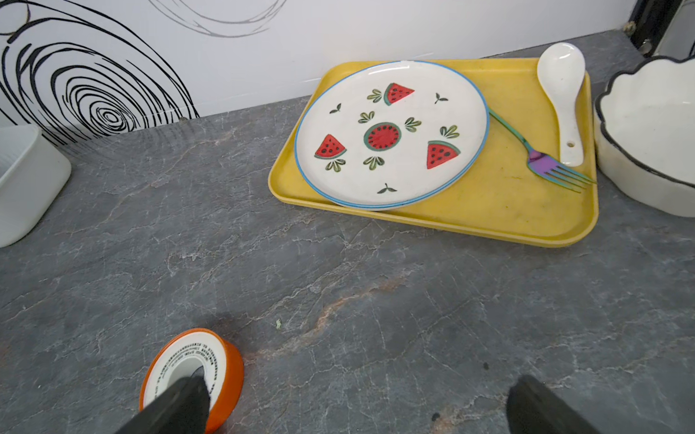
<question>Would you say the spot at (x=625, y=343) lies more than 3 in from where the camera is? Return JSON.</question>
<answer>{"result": true}</answer>
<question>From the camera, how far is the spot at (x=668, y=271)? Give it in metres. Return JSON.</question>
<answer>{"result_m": 0.218}</answer>
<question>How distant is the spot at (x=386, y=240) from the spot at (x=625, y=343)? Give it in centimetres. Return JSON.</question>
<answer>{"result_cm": 18.0}</answer>
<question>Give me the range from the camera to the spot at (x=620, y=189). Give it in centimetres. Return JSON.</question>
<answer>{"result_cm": 24.8}</answer>
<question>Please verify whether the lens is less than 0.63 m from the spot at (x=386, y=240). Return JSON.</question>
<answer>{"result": true}</answer>
